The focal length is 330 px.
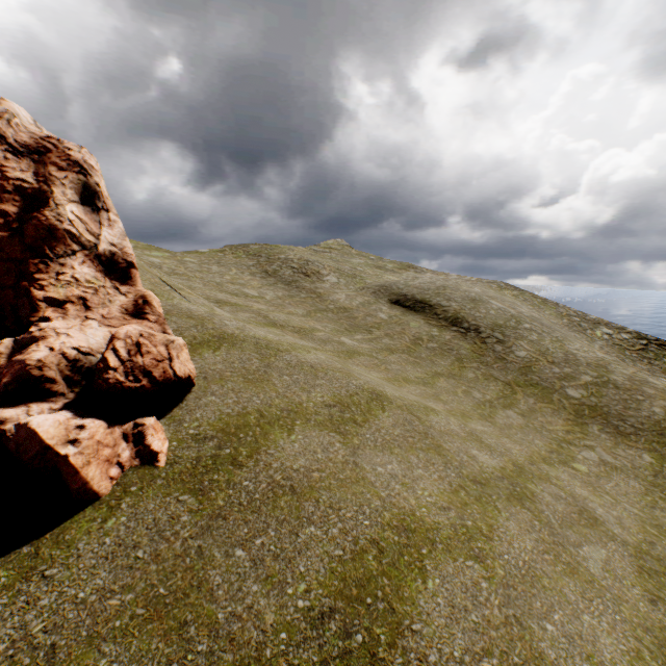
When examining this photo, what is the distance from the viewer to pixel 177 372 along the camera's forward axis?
614cm

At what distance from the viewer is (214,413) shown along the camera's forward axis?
20.6ft

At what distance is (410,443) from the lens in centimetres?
775

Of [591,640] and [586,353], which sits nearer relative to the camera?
[591,640]

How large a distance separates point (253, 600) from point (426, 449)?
16.4 ft

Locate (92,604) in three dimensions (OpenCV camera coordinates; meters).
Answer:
(-2.65, 2.99, 3.67)

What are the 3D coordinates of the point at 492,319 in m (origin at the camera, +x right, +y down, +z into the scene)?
(11.86, -0.97, 24.72)

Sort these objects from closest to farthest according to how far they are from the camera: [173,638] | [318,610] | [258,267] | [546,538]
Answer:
1. [173,638]
2. [318,610]
3. [546,538]
4. [258,267]

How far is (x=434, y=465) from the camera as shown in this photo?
7.36 m

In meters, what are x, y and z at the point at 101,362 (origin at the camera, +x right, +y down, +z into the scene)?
(-3.63, 0.47, 5.22)

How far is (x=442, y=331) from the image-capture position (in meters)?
23.2

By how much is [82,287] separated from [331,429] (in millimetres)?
6126

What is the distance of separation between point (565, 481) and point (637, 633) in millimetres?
5607

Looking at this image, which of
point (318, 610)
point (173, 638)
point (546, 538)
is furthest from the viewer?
point (546, 538)

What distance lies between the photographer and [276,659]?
3.57m

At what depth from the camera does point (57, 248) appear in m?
7.23

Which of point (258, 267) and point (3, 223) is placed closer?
point (3, 223)

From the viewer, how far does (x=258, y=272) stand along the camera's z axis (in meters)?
29.8

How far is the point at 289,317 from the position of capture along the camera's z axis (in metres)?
19.9

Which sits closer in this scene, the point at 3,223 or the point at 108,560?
the point at 108,560

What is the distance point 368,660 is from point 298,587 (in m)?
1.05

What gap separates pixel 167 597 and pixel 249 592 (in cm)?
92

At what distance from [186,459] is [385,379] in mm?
10576
